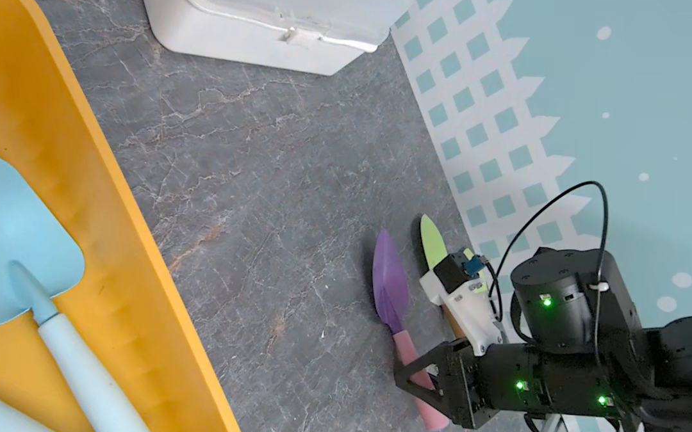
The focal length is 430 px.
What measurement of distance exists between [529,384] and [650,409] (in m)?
0.082

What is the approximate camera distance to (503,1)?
2.340ft

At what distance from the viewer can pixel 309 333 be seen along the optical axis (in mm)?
409

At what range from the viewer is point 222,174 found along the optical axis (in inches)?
15.38

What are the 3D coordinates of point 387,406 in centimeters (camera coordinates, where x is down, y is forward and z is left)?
(19.2, 45.8, -4.2)

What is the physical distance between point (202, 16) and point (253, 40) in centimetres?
7.0

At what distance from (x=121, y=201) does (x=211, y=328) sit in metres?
0.135

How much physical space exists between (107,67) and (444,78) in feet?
1.917

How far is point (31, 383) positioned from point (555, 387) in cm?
37.9

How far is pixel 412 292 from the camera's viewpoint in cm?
55.7

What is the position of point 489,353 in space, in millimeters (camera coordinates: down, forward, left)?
(123, 421, -132)

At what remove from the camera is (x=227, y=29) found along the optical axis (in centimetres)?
38.1

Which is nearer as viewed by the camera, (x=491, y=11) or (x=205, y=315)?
(x=205, y=315)

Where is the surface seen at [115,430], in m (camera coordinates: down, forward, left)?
(0.119, 0.233, 0.137)

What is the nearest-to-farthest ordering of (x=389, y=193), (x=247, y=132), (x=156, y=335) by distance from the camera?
(x=156, y=335) → (x=247, y=132) → (x=389, y=193)

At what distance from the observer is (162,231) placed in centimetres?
32.8

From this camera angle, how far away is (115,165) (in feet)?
0.792

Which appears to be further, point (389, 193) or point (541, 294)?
point (389, 193)

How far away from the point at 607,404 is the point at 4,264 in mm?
430

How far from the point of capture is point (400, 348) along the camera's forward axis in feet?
1.617

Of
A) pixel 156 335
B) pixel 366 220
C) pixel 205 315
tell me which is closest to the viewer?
pixel 156 335

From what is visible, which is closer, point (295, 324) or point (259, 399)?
point (259, 399)

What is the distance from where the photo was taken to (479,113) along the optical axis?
761 millimetres
